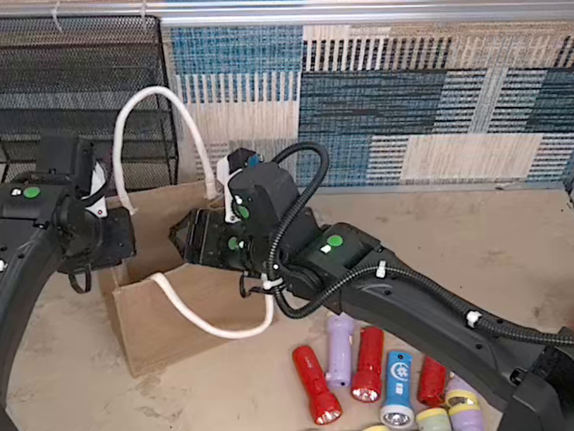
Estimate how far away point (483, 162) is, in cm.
123.5
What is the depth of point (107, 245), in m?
0.763
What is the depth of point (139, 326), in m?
0.921
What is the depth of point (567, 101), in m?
1.128
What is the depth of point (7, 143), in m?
1.141
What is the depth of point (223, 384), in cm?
97.9
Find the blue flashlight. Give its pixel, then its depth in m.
(397, 414), 0.907 m
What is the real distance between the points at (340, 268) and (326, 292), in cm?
3.0
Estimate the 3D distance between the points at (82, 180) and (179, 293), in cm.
20.0
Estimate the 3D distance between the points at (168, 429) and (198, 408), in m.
0.054
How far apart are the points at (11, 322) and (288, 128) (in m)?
0.741
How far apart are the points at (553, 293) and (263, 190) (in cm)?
70.2
